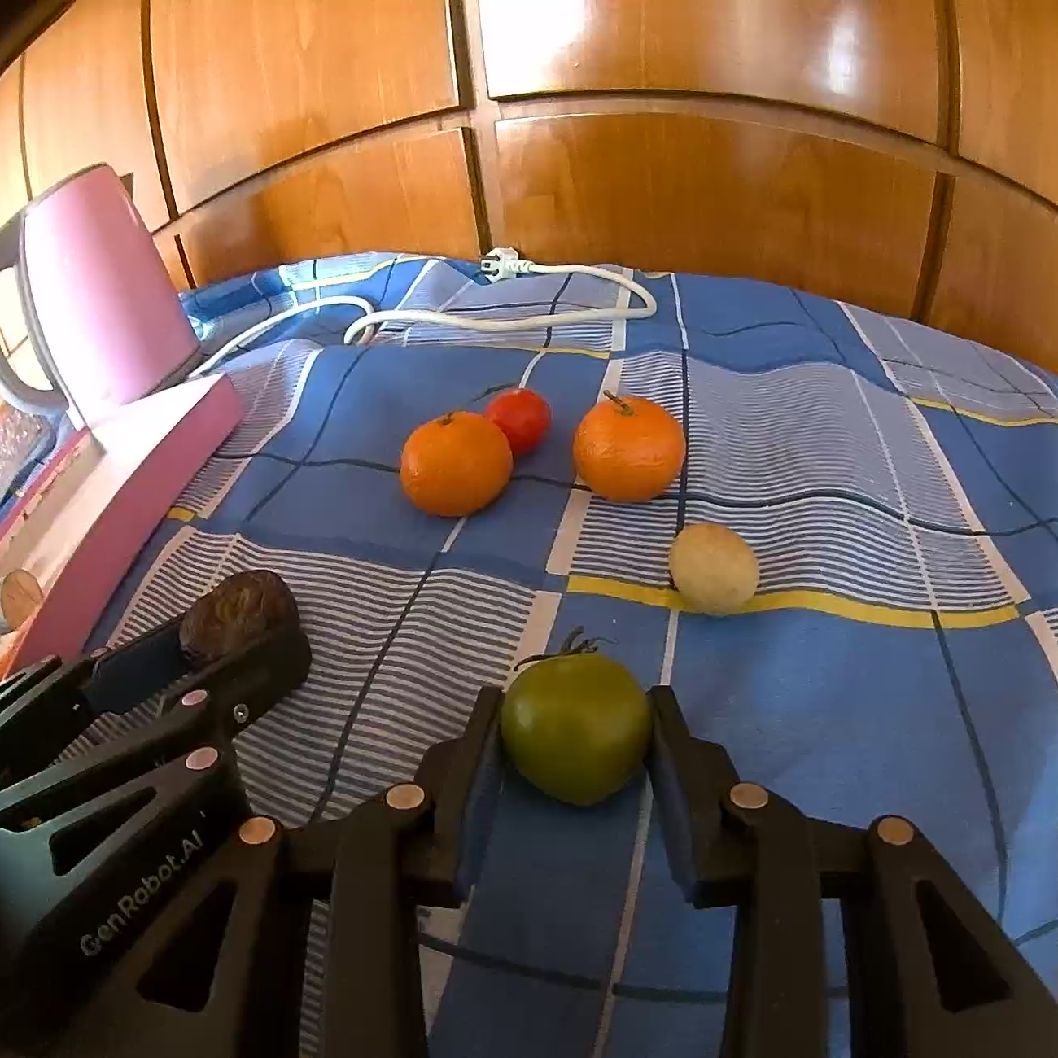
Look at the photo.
- Would you say the pale yellowish fruit is wider than 0.4 inches? Reply YES or NO.
- YES
- Please give distance of the green tomato near (574, 728) from the red tomato near (519, 417). (in inches) Use a full sentence.
- The real-world distance between the green tomato near (574, 728) and the red tomato near (519, 417) is approximately 5.1 inches.
- Tell me the distance from the viewpoint to the red tomato near (519, 417). (in inches) Use a full sentence.
- Measured from the camera, the red tomato near (519, 417) is 7.4 inches away.
- From the camera's point of view, which is nearer: the green tomato near (574, 728) or the pale yellowish fruit? Use a full sentence.
- The nearer to the camera, of the green tomato near (574, 728) and the pale yellowish fruit, is the green tomato.
